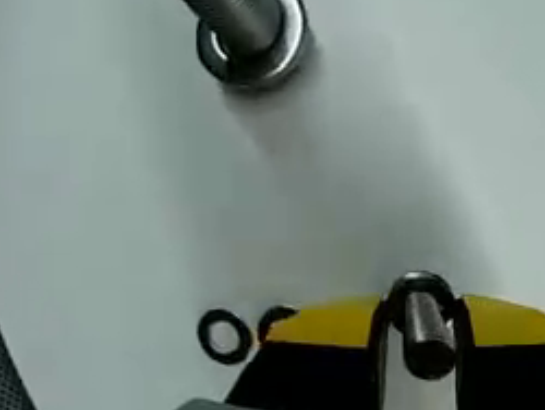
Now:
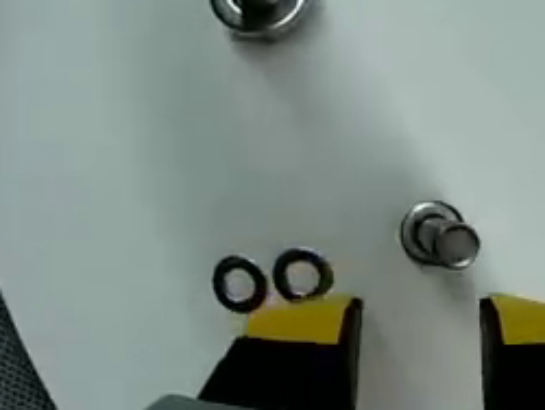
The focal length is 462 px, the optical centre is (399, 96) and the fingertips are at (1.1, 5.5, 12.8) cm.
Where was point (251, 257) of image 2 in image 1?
[237, 312]
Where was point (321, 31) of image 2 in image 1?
[317, 75]
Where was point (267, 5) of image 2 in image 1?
[256, 53]
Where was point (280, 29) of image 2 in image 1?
[271, 79]
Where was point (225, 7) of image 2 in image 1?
[213, 56]
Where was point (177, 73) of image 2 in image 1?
[167, 116]
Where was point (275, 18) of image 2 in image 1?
[266, 66]
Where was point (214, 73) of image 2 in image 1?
[203, 121]
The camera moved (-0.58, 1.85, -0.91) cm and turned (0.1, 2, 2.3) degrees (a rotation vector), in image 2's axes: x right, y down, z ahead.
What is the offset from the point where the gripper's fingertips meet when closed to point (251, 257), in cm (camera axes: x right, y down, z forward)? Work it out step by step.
Match in image 1: (237, 312)
Lens distortion: too large to triangulate
Depth by eye ≈ 13.9 cm
Right of the camera ≈ -4.8 cm
Down from the camera ≈ 5.3 cm
Offset = (right, down, depth) - fingertips = (-4.8, 5.3, 13.9) - (1.1, 5.5, 12.8) = (-5.9, -0.2, 1.1) cm
Between the fingers? no
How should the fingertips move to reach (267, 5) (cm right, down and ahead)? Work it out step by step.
Match in image 1: (256, 53)
Lens distortion: small
Without the rotation = (256, 53) rotated by (-0.1, -2, -2.3) degrees = (237, 59)
Parallax in y = 59 - 5 = 54 px
Pixels from centre = 59 - 96 = -37 px
Depth = (focal length * move down - pixels from centre * move ahead) / parallax = (462 * 1.85 - (-37) * (-0.91)) / 54 = (854.7 - 33.67) / 54 = 821.03 / 54 = 15.2 cm
Right of the camera ≈ -4.6 cm
Down from the camera ≈ -3.2 cm
Offset = (right, down, depth) - fingertips = (-4.6, -3.2, 15.2) - (1.1, 5.5, 12.8) = (-5.7, -8.7, 2.4) cm
Between the fingers? no
